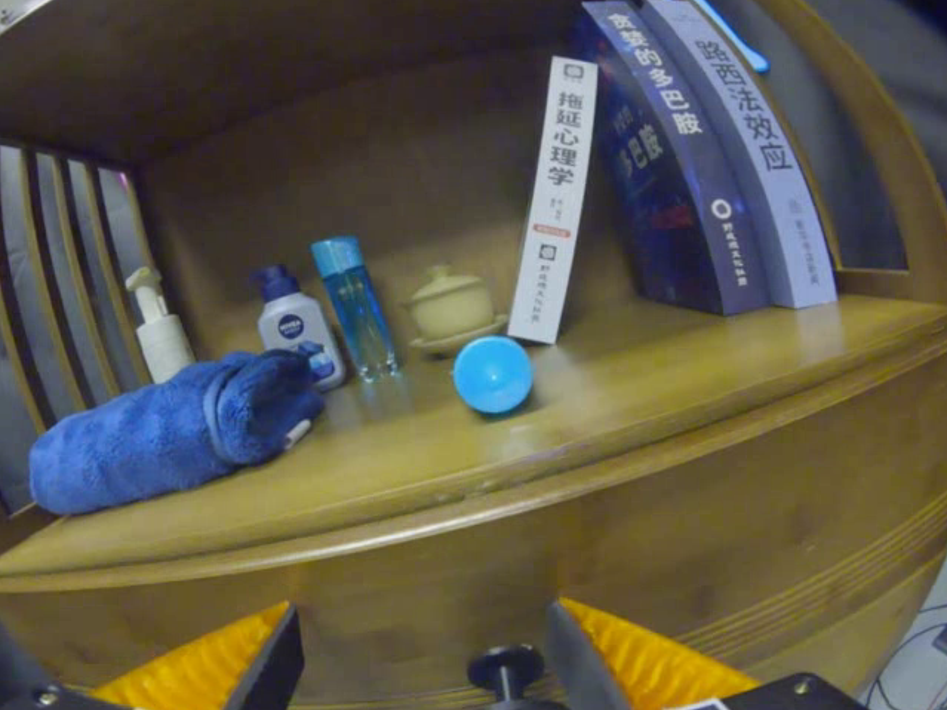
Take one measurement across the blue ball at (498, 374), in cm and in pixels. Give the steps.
Real size ≈ 3.1 cm
Edge pixels: (457, 391), (529, 362)
Apparent size = √((529 − 457)² + (391 − 362)²) = 78 px
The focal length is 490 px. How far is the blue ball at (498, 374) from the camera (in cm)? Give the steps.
Depth = focal length × real size / apparent size = 490 × 3.1 / 78 = 19.5 cm
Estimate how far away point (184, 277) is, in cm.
45.7
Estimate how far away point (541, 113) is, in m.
0.40
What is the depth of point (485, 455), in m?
0.15
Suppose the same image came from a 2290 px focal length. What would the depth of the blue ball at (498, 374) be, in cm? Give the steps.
Depth = focal length × real size / apparent size = 2290 × 3.1 / 78 = 91.0 cm
